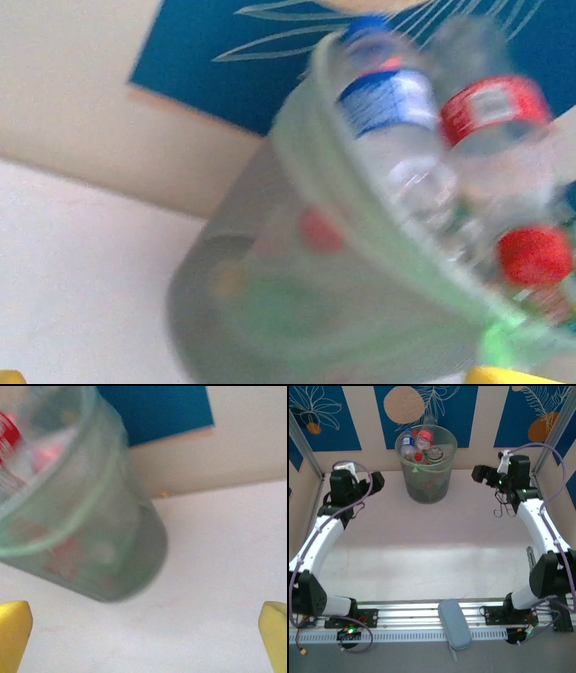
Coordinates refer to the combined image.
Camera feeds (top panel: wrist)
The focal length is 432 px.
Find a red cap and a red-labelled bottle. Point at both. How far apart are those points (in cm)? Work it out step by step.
Red cap: pixel (535, 255), depth ≈ 20.4 cm
Red-labelled bottle: pixel (495, 105), depth ≈ 24.9 cm
Offset across the image ≈ 8.5 cm
Depth offset = 24.9 − 20.4 = 4.5 cm
Distance = √(offset across the image² + depth offset²) = √(8.5² + 4.5²) = 9.6 cm
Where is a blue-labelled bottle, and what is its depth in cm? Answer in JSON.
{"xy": [387, 100], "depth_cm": 23.7}
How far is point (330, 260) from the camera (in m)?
0.25
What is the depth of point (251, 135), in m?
0.45
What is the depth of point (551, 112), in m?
0.45
